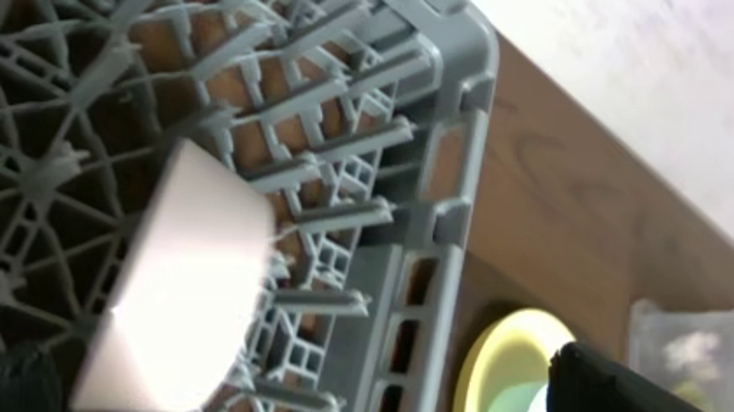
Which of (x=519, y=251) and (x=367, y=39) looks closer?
(x=367, y=39)

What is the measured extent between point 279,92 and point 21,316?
210 mm

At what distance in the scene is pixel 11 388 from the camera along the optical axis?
3.10 inches

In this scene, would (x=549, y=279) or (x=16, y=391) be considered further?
(x=549, y=279)

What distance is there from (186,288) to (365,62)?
0.276 m

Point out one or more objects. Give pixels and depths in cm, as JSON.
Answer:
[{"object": "large grey plastic pegged rack", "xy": [465, 55], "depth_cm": 40.6}]

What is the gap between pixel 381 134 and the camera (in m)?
0.346

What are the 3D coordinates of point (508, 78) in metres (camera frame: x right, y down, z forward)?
(0.142, -0.131, 0.594)

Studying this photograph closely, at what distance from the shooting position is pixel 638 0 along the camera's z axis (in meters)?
0.519

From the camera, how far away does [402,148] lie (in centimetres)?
41.9

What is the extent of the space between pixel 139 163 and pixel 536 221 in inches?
16.08

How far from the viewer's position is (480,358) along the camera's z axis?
475 mm

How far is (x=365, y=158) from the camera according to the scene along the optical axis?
42.7cm

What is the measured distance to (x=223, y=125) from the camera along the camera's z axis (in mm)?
337

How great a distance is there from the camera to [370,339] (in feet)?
1.150

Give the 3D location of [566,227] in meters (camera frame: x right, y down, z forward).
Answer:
(0.204, 0.021, 0.621)

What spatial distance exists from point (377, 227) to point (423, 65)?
122mm

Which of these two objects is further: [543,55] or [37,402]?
[543,55]
